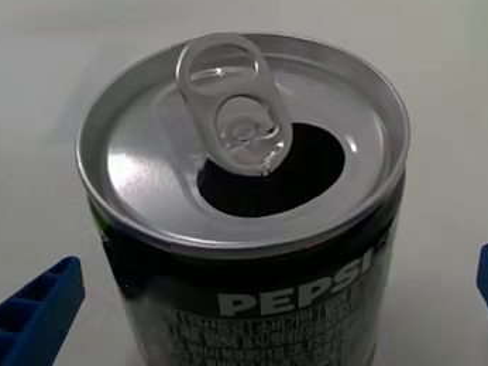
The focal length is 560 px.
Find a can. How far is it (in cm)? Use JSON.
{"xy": [258, 334], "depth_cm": 8.0}
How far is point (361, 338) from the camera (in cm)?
9.7
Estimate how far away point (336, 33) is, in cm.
30.7
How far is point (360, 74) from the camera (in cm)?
9.6
